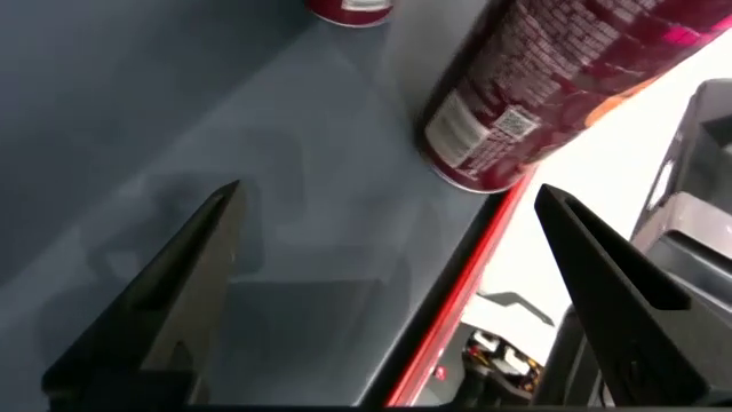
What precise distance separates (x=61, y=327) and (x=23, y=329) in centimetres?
1.1

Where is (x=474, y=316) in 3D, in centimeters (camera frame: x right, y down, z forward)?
(28.2, 26.6, 97.0)

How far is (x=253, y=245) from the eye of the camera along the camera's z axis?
155 mm

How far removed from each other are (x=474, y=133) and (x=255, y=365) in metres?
0.129

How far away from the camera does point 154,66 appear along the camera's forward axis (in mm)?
173

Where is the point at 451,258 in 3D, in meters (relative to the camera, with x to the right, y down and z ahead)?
(0.042, 0.022, 0.182)

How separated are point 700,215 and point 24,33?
0.524m

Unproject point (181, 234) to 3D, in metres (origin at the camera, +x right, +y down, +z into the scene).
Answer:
(-0.046, 0.005, 0.094)

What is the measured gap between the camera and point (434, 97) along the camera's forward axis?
0.183m

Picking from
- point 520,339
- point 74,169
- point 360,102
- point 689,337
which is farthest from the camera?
point 520,339

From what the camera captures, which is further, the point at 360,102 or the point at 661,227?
the point at 661,227

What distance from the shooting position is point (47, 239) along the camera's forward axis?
5.52 inches

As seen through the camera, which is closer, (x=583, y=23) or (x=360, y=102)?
(x=583, y=23)

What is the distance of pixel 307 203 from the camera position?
166 millimetres

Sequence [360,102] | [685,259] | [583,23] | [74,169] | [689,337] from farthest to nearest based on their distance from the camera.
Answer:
[685,259] → [360,102] → [74,169] → [583,23] → [689,337]

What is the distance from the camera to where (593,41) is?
108 millimetres

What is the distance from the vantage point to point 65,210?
145 mm

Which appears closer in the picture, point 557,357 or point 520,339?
point 557,357

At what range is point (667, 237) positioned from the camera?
14.23 inches

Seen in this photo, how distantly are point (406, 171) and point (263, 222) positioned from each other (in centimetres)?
7.2

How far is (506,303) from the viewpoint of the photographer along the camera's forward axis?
101.7 cm

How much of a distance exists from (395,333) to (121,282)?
4.27 inches

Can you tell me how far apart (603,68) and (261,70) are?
0.145m
